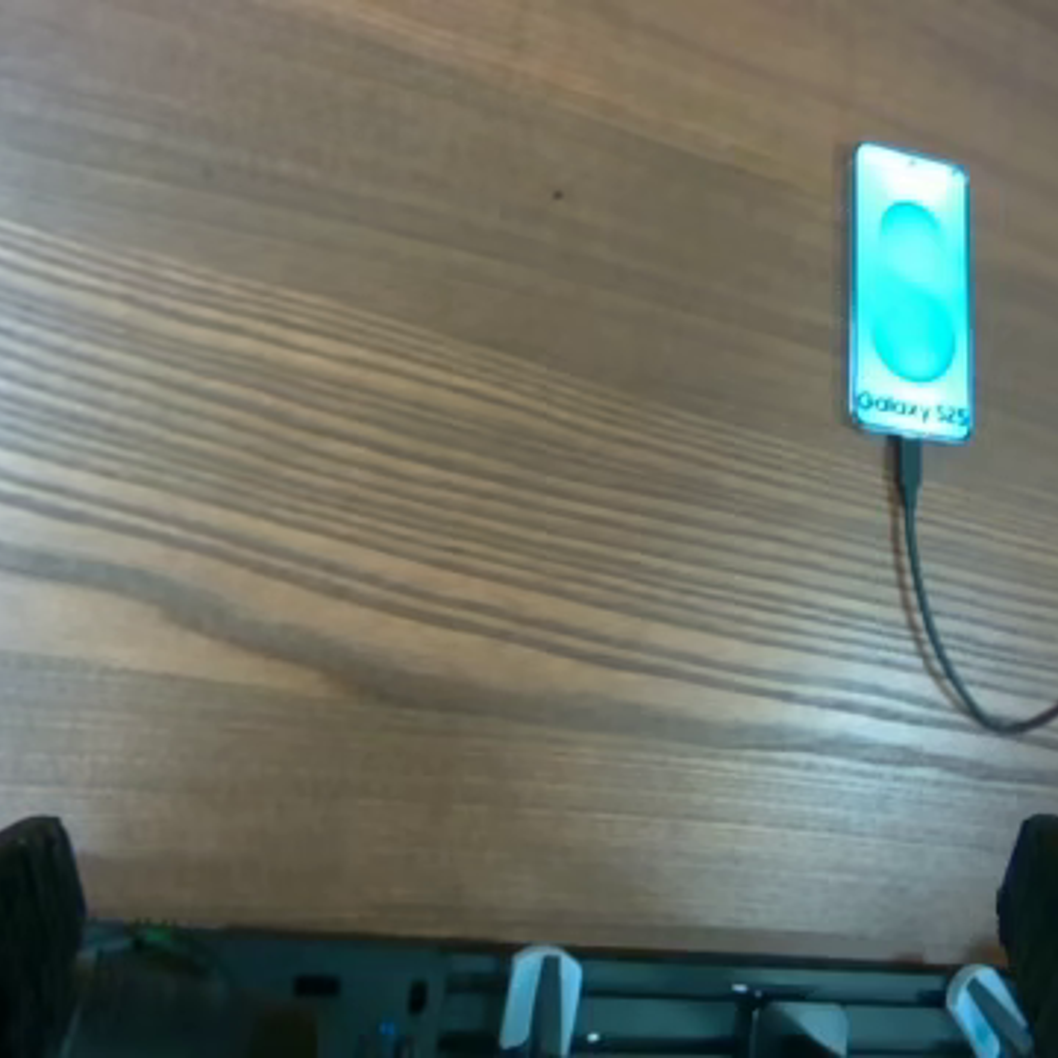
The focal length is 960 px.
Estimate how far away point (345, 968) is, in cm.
31.5
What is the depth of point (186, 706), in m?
0.339
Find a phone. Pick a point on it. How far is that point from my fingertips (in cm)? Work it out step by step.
Where the fingertips would meet: at (540, 869), depth ~ 9.5 cm
Phone: at (909, 310), depth ~ 46.2 cm
Forward = object depth - fingertip depth = 46.2 - 9.5 = 36.7 cm
Right of the fingertips ~ 17.6 cm
Down from the fingertips ~ -14.2 cm
Straight-line distance = sqrt(forward**2 + right**2 + down**2) = sqrt(36.7**2 + 17.6**2 + (-14.2)**2) = 43.1 cm
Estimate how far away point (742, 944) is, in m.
0.399
